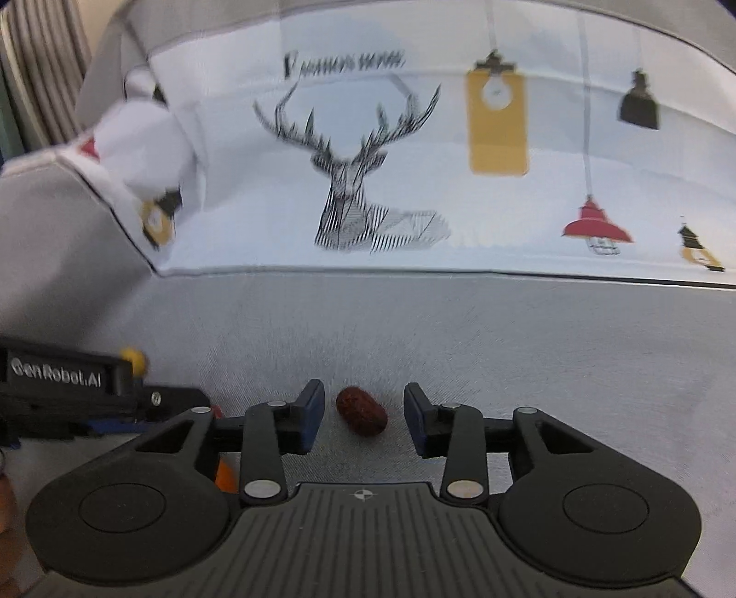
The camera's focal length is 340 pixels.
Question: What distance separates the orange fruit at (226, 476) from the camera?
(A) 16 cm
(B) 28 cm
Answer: A

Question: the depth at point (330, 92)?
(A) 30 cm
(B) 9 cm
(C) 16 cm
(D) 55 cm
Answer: A

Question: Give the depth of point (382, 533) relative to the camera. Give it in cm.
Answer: 4 cm

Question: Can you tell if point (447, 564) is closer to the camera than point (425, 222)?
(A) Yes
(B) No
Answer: A

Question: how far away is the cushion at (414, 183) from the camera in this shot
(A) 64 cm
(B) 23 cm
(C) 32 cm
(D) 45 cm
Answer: C

